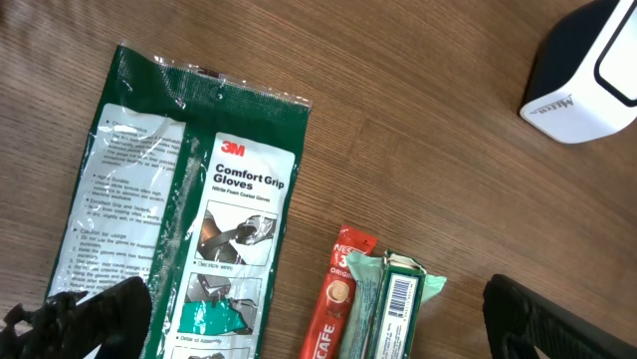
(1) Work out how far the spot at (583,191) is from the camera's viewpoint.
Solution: 36.5 cm
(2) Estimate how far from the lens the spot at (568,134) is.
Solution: 33.4 cm
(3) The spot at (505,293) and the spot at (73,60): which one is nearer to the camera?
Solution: the spot at (505,293)
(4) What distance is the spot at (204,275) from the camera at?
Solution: 21.0 cm
